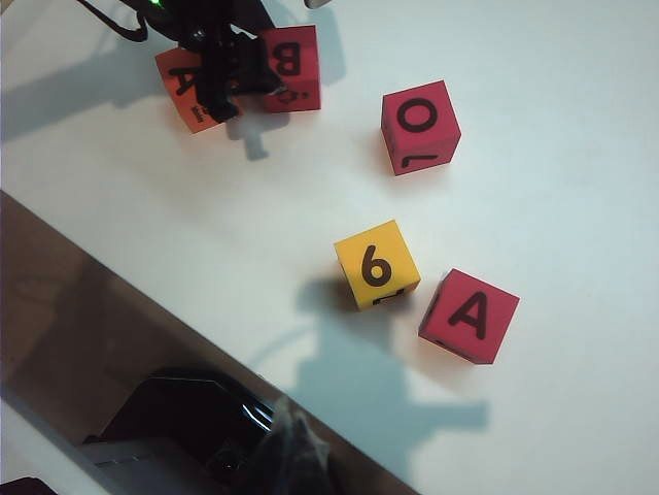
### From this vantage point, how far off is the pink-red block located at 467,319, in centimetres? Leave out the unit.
33.0

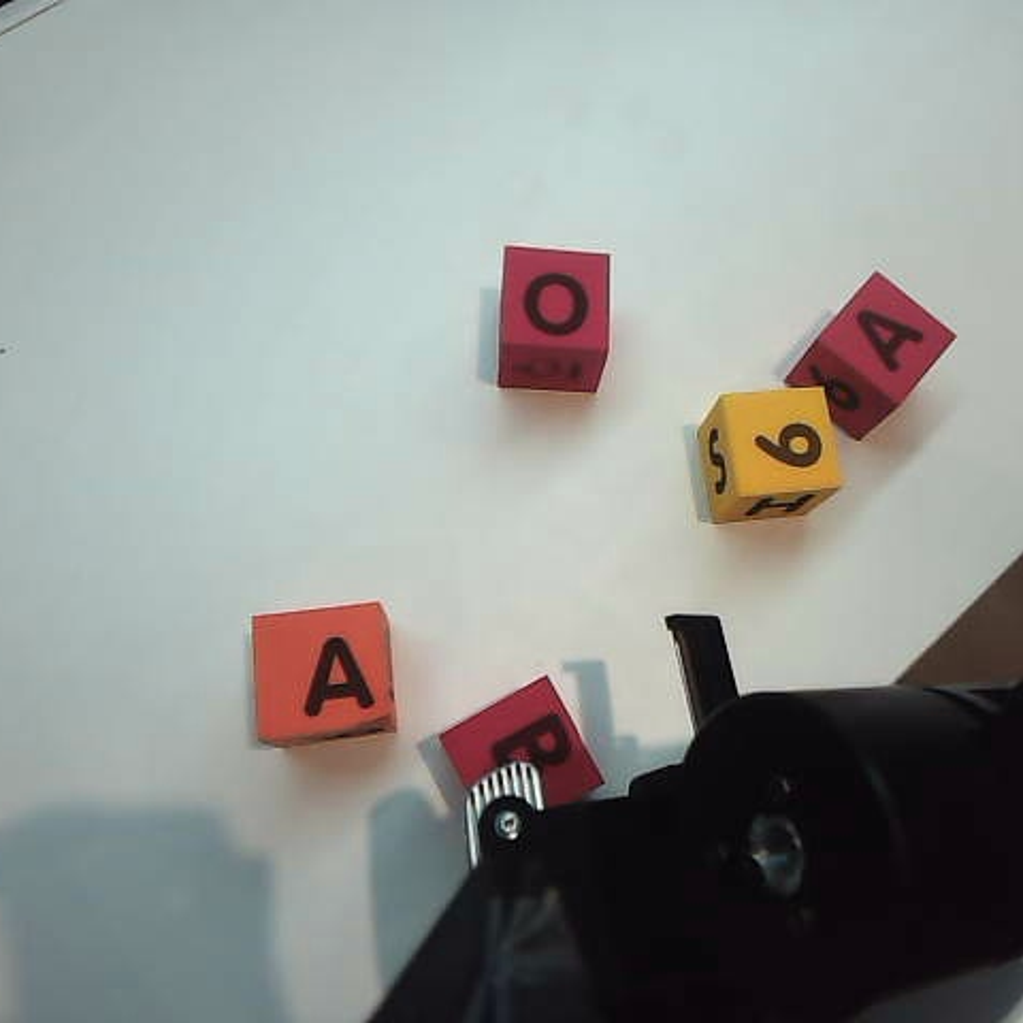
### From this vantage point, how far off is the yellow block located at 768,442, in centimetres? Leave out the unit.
44.4

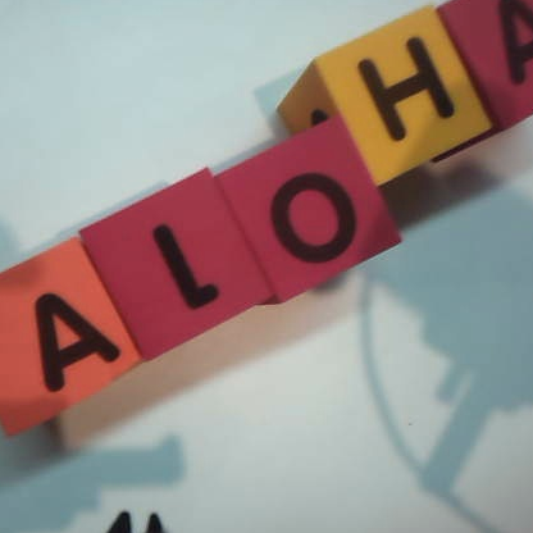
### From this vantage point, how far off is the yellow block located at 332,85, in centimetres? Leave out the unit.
20.8

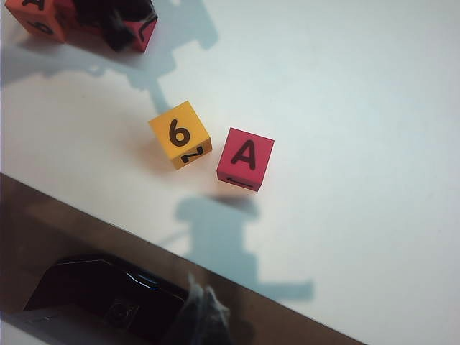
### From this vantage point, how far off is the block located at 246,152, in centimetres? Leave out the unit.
34.9

